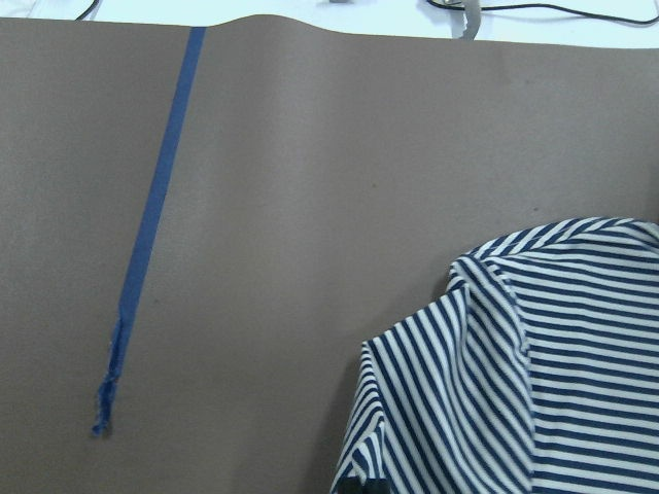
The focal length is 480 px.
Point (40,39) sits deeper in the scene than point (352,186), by 1.7 in.
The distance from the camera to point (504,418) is 8.3 in.
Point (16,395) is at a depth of 8.8 in.
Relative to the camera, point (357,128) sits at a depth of 11.3 in.
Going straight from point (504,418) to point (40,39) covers 14.1 in.
